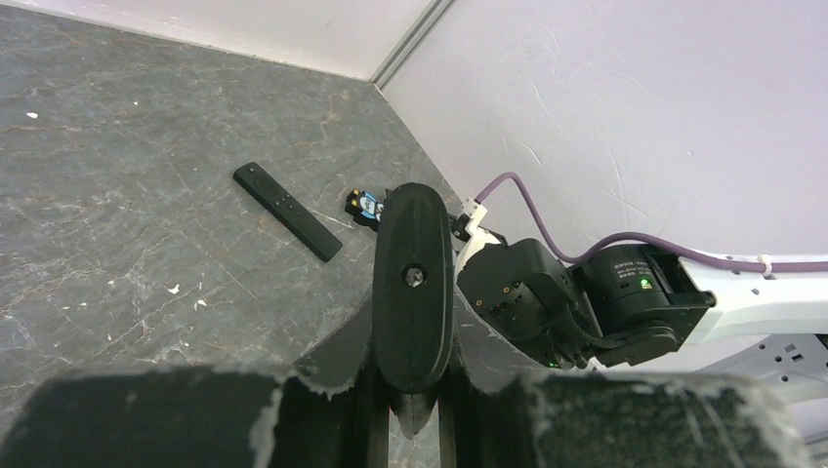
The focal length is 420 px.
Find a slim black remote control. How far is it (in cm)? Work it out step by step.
Location: (254, 179)
Opposite edges: (241, 167), (335, 254)
Size in pixels = √((335 − 241)² + (254 − 167)²) = 128 px
Physical size ≈ 14.9 cm
Distance from the camera = focal length × physical size ÷ size in pixels = 420 × 14.9 ÷ 128 = 48.9 cm
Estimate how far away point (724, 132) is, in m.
0.661
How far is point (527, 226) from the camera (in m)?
0.846
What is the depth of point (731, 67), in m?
0.643
